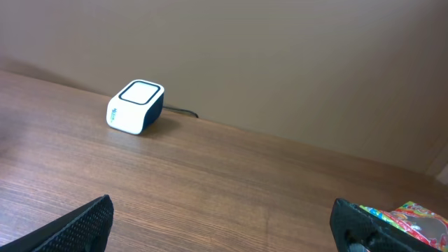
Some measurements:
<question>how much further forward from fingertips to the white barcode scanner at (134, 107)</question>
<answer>0.380 m</answer>
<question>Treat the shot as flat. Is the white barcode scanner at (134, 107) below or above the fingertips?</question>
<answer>Above</answer>
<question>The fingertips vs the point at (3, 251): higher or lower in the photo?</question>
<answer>Higher</answer>
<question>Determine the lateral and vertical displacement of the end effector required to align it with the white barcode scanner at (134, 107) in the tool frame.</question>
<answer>Left by 0.188 m, then down by 0.094 m</answer>
